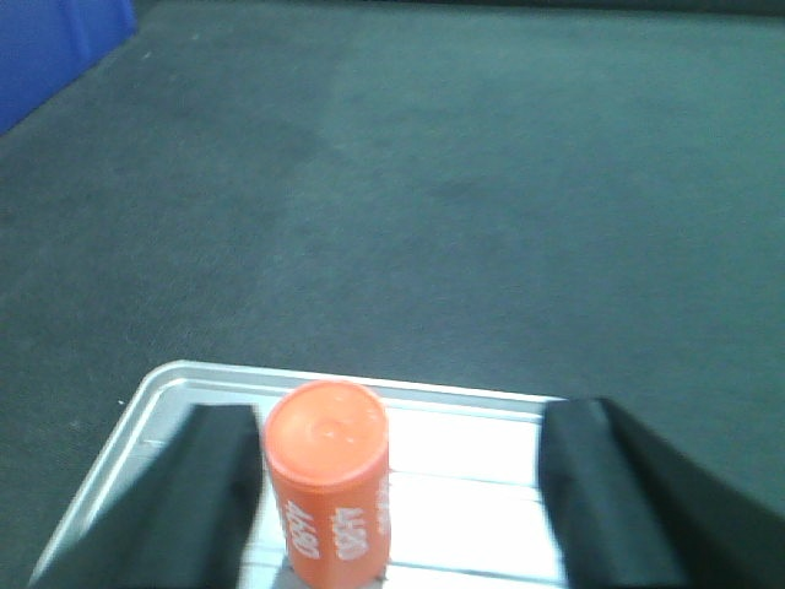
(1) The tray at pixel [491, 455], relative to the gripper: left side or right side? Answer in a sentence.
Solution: To line up with the tray at pixel [491, 455], the gripper must shift right.
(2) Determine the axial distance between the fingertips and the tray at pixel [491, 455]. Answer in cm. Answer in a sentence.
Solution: Ignoring sideways offset, the tray at pixel [491, 455] is ahead of the fingertips along the gripper's pointing direction by 14.3 cm.
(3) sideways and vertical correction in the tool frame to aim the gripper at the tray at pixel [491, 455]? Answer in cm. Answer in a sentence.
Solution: The alignment correction needed for the tray at pixel [491, 455] in the gripper's frame is 5.0 cm right and 11.8 cm down.
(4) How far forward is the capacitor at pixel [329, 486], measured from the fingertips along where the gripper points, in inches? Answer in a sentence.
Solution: Along where the gripper points, the separation between its tips and the capacitor at pixel [329, 486] is 2.3 in.
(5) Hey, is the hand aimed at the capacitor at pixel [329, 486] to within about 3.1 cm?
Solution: no
